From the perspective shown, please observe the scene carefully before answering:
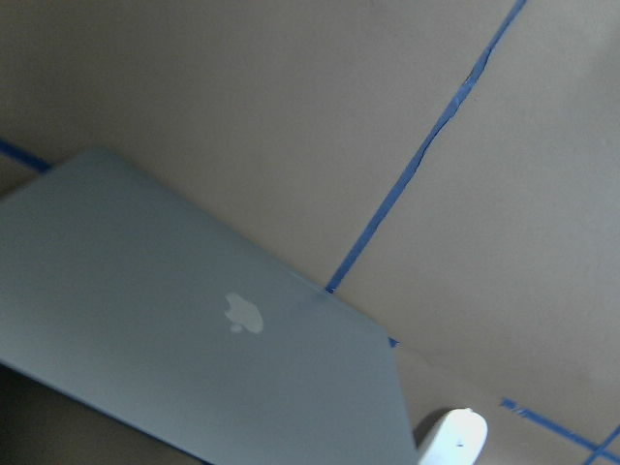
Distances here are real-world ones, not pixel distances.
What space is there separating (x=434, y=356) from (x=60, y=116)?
0.394 metres

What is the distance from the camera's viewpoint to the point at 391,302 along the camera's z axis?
1.397 ft

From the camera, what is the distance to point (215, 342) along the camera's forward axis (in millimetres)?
259

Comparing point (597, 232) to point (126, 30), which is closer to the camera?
point (126, 30)

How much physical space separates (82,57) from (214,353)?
0.237 meters

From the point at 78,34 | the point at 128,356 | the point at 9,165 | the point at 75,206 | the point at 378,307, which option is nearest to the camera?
the point at 128,356

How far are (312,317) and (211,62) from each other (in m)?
0.210

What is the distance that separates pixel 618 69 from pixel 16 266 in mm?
461

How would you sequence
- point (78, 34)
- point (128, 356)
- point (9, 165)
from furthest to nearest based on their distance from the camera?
point (9, 165), point (78, 34), point (128, 356)

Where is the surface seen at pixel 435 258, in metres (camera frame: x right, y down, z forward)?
(0.115, 0.021, 0.416)

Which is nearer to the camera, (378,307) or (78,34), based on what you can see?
(78,34)

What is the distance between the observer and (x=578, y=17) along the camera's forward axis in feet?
1.189

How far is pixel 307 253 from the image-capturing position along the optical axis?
0.399m

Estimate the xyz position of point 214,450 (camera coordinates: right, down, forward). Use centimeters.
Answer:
(-4.4, 9.8, 20.4)

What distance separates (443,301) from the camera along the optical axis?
1.419 ft

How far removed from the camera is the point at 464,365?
1.509 feet

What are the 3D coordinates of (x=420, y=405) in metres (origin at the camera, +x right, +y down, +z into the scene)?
(0.115, 0.178, 0.470)

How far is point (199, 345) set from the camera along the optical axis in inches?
9.78

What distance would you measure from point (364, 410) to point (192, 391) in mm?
134

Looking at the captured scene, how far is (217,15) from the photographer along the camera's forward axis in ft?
1.079

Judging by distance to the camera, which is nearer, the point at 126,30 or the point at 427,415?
the point at 126,30

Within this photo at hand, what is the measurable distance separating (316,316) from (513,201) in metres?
0.208

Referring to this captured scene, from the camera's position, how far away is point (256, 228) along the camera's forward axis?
385 mm
